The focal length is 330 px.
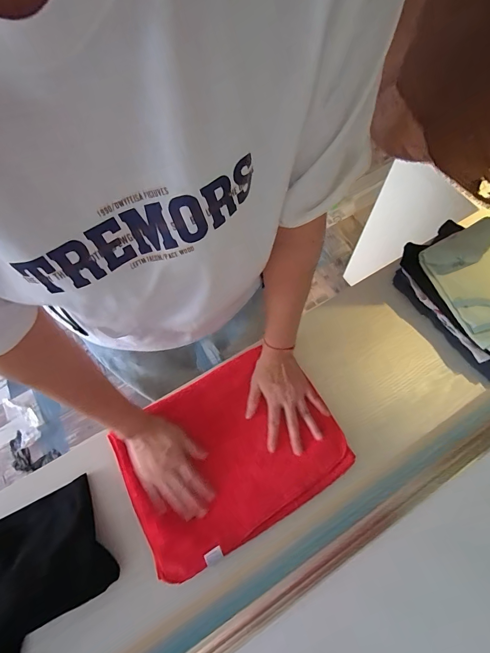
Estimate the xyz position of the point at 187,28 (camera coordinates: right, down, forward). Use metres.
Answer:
(-0.029, -0.151, 0.167)

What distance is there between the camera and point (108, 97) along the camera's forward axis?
0.180m

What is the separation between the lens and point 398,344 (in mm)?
692

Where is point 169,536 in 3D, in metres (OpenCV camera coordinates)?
(-0.121, 0.338, 0.531)

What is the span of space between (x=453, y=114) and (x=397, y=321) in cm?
37.9

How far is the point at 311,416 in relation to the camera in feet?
1.963

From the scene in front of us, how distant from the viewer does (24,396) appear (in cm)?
154.8

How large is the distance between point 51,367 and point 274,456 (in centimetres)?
38.1

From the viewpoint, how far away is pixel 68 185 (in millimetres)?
205

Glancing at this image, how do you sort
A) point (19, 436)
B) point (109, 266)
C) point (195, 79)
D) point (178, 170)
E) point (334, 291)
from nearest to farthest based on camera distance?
1. point (195, 79)
2. point (178, 170)
3. point (109, 266)
4. point (19, 436)
5. point (334, 291)

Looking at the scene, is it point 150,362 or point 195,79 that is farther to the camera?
point 150,362

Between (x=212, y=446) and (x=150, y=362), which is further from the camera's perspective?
(x=150, y=362)

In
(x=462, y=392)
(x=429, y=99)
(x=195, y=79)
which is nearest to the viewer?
(x=195, y=79)

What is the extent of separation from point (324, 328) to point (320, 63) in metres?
0.547

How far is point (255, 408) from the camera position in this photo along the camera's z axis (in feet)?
1.984

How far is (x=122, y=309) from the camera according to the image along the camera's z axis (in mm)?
301

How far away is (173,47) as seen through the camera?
0.556ft

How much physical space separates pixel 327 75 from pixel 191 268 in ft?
0.538

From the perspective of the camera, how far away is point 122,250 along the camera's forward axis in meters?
0.248

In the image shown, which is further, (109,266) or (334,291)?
(334,291)

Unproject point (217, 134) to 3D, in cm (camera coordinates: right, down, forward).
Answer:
(-1.7, -12.1, 20.8)

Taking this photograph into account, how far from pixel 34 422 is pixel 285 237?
5.217ft

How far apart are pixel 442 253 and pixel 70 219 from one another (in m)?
0.747
